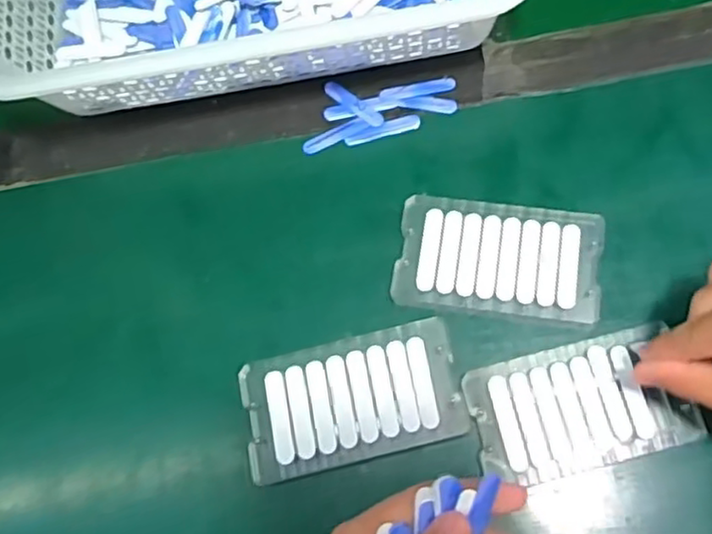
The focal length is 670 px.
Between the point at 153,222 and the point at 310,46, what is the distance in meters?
0.154

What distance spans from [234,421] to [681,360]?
246mm

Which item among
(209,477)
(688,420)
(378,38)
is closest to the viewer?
(688,420)

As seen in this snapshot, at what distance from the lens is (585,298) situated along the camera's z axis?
0.385 metres

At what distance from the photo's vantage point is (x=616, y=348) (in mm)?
371

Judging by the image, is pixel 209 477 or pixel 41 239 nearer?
pixel 209 477

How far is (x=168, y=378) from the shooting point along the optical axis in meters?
0.420

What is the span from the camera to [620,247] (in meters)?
0.398

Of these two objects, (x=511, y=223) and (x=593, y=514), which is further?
(x=511, y=223)

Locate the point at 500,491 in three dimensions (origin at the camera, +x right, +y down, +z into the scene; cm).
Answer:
(6.7, 10.2, 30.9)

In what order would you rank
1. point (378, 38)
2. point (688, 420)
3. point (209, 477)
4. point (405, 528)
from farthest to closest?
point (378, 38)
point (209, 477)
point (688, 420)
point (405, 528)

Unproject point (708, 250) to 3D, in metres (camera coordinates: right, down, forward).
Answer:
(0.217, -0.010, 0.392)

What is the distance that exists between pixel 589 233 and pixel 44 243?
1.137ft

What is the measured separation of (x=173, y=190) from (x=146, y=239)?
3.6 cm

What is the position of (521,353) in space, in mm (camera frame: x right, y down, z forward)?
(98, 50, 391)

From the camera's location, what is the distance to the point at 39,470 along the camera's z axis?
0.415 m

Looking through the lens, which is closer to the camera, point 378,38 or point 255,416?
point 255,416

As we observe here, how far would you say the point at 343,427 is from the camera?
1.268ft

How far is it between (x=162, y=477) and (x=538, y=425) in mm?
213

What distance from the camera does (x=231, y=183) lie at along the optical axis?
0.452 meters

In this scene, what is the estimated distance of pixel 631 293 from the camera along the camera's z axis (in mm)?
389

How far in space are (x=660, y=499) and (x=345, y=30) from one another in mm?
345

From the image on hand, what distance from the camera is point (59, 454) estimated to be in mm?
415
